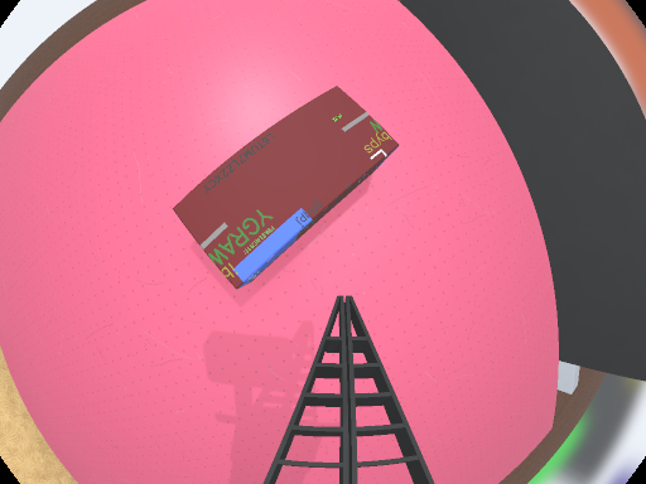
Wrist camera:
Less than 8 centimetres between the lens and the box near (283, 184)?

Nope.

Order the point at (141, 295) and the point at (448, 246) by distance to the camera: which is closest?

point at (141, 295)

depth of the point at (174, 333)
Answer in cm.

16.5

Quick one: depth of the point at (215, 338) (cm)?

17.0

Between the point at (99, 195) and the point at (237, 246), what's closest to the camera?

point at (237, 246)

